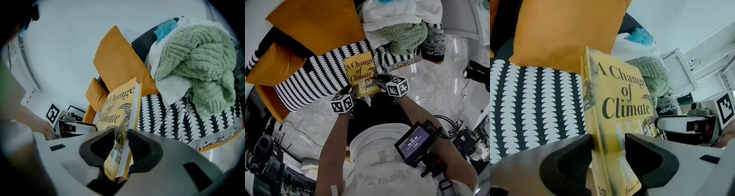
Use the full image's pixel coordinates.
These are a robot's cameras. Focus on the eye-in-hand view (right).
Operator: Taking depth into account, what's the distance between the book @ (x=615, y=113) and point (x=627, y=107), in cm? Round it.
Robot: 2 cm.
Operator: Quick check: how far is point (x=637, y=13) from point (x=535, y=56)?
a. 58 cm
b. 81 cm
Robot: a. 58 cm
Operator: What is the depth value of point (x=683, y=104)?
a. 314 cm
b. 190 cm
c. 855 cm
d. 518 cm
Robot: b. 190 cm
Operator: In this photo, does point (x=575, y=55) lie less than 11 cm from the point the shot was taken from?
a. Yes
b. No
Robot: b. No
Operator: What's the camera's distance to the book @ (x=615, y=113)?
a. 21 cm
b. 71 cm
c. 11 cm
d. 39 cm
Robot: c. 11 cm
